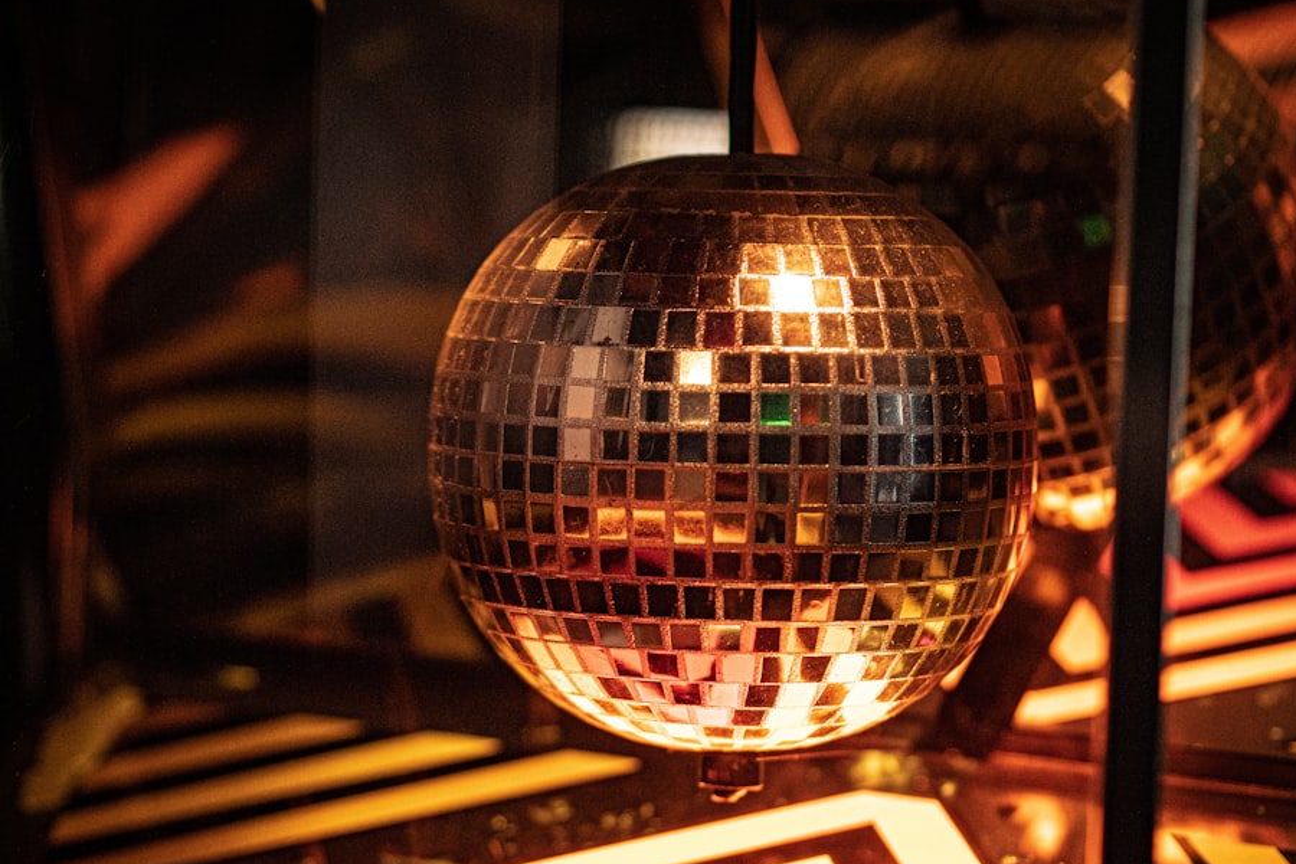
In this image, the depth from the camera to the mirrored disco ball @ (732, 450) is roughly 0.841 metres.
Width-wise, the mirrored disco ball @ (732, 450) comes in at 0.200 metres.
